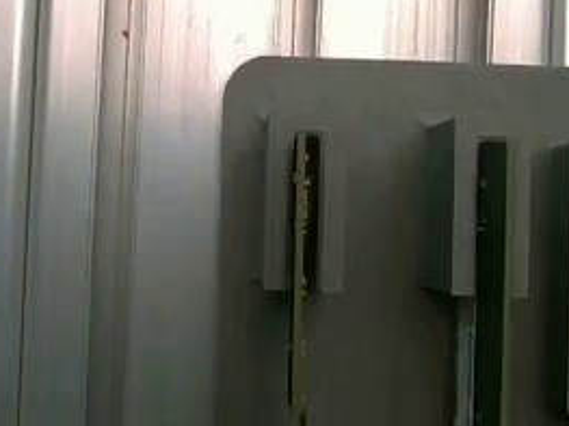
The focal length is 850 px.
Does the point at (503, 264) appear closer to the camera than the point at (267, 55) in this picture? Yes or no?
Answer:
Yes.
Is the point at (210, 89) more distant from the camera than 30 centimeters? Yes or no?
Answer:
No.
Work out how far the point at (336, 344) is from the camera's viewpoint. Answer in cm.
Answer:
18.8 centimeters.
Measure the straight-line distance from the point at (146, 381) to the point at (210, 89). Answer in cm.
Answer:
6.7 centimeters.
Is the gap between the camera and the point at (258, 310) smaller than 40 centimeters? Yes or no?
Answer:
Yes.
